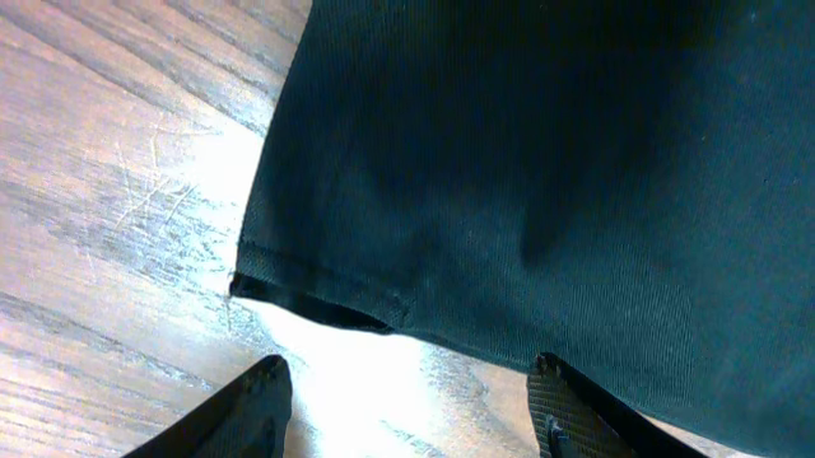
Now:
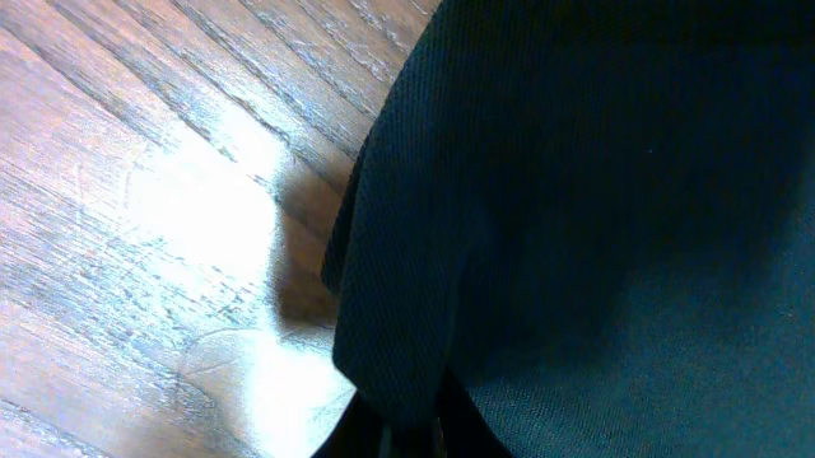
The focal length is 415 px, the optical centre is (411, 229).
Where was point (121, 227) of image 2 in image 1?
[158, 182]
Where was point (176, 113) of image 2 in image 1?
[180, 85]
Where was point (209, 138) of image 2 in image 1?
[207, 99]
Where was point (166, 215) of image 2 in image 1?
[188, 167]
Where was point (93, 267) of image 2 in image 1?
[144, 219]
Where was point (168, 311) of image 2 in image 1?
[204, 244]
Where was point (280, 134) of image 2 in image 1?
[259, 86]
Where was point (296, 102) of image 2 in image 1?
[265, 58]
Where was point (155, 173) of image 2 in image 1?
[174, 135]
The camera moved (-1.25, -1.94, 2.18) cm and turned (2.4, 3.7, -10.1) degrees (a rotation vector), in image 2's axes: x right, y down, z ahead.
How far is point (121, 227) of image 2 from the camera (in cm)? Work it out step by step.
Same point in image 1: (158, 182)
Lens distortion: small
With the camera's turn undone = (158, 182) rotated by (-2.4, -3.7, 10.1) degrees = (133, 150)
Parallax in y = 150 - 227 = -77 px
Pixels from centre = 150 - 229 = -79 px
Depth = (focal length · move down - pixels from centre · move ahead) / parallax = (415 · (-1.94) - (-79) · 2.18) / (-77) = (-805.1 - (-172.22)) / (-77) = -632.88 / (-77) = 8.2 cm
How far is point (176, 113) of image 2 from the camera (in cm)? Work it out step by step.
Same point in image 1: (180, 85)
Lens distortion: small
With the camera's turn undone = (180, 85) rotated by (-2.4, -3.7, 10.1) degrees = (176, 58)
Parallax in y = 58 - 113 = -55 px
Pixels from centre = 58 - 229 = -171 px
Depth = (focal length · move down - pixels from centre · move ahead) / parallax = (415 · (-1.94) - (-171) · 2.18) / (-55) = (-805.1 - (-372.78)) / (-55) = -432.32 / (-55) = 7.9 cm
